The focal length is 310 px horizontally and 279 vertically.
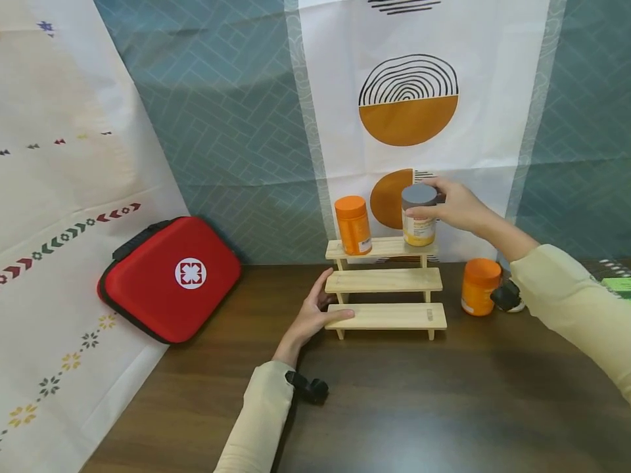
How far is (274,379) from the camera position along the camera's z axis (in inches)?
17.34

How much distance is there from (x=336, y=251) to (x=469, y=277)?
0.767 feet

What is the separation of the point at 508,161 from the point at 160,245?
0.631 metres

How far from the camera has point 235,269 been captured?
2.362 feet

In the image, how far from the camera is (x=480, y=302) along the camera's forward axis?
0.497 m

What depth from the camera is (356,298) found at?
60.7 centimetres

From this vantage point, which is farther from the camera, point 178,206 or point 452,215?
point 178,206

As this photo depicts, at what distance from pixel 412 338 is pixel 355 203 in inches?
10.85

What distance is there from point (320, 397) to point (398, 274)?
24.6cm

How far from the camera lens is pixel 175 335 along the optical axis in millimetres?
569

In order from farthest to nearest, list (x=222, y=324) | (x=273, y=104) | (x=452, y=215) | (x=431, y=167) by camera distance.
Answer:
(x=222, y=324)
(x=431, y=167)
(x=273, y=104)
(x=452, y=215)

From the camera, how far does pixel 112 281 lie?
52.4 centimetres

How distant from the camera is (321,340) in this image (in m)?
0.549

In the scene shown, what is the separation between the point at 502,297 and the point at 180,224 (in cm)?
57.4

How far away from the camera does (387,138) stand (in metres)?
0.515

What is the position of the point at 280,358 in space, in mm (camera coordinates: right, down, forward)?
(-52, 207, 477)

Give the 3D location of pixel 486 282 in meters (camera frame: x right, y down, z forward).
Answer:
(0.271, 0.081, 0.472)

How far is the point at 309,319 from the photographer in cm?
52.0

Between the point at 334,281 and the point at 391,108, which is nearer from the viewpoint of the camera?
the point at 391,108

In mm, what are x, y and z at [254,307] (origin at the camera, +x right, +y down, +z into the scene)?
(-127, 166, 664)

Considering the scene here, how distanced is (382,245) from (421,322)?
16.1 cm

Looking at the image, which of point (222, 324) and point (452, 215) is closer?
point (452, 215)

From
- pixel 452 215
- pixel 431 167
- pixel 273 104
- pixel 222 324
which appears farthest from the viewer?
pixel 222 324
